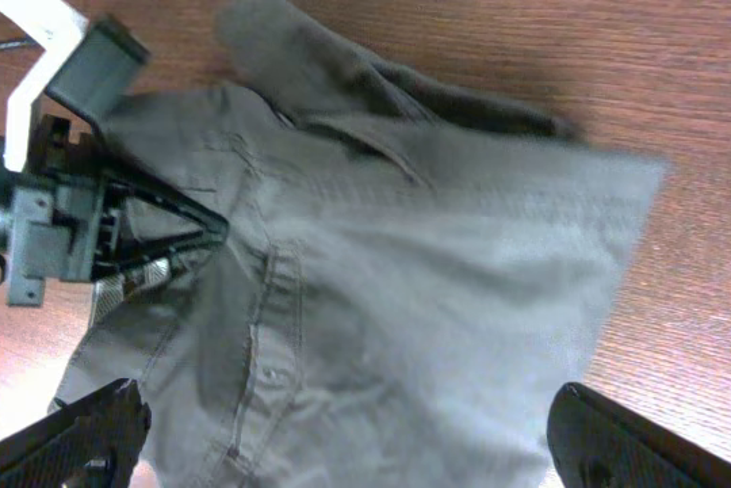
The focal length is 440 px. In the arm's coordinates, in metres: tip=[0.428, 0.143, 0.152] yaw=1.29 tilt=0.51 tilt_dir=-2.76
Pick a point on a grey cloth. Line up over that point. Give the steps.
Grey cloth: pixel (355, 353)
Where the gripper would land: (441, 296)
Error right in the image ≈ -0.051 m
Error up in the image ≈ -0.037 m
Image right, in the arm's axes = (cos(yaw), sin(yaw)) = (cos(1.29), sin(1.29)) = (0.277, 0.961)
Image up, in the arm's axes = (-sin(yaw), cos(yaw)) = (-0.961, 0.277)
Move = error right × image right + error up × image up = -0.051 × (0.277, 0.961) + (-0.037) × (-0.961, 0.277) = (0.021, -0.059) m
Target = tip + move = (0.428, 0.143) + (0.021, -0.059) = (0.449, 0.084) m
Distance to move = √(0.021² + (-0.059)²) = 0.063 m
Lined up before the move (within 0.02 m)? 0.063 ≥ 0.02, so no
